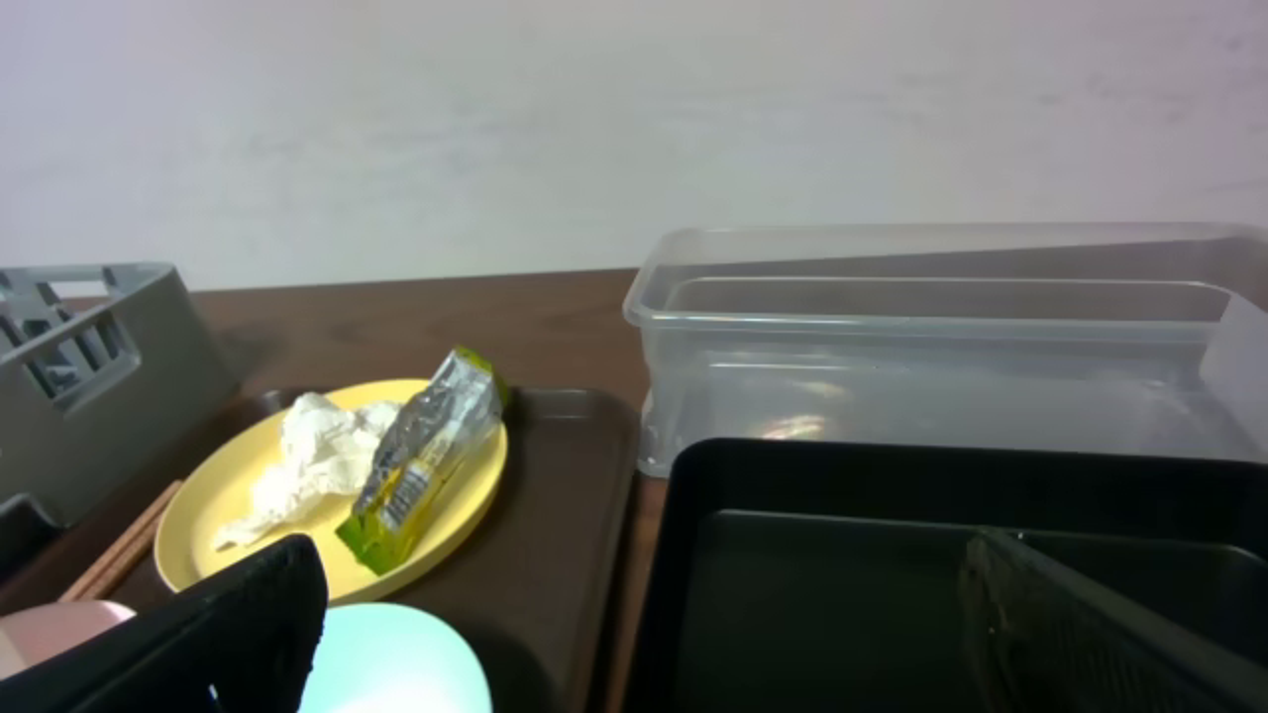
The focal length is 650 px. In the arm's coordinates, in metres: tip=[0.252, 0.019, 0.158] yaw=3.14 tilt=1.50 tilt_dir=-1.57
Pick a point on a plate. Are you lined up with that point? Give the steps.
Plate: pixel (466, 494)
Going straight down, the gripper lands: below the image
Gap right in the image ≈ -0.105 m
Gap up in the image ≈ 0.198 m
Image right, in the arm's axes = (cos(yaw), sin(yaw)) = (cos(3.14), sin(3.14)) = (-1.000, 0.002)
Image up, in the arm's axes = (-sin(yaw), cos(yaw)) = (-0.002, -1.000)
Move = gap right · image right + gap up · image up = -0.105 · (-1.000, 0.002) + 0.198 · (-0.002, -1.000) = (0.105, -0.198) m
New position = tip + move = (0.252, 0.019) + (0.105, -0.198) = (0.357, -0.179) m
Distance to move = √(0.105² + (-0.198)²) = 0.224 m
Lined up (within 0.02 m)? 0.224 ≥ 0.02, so no
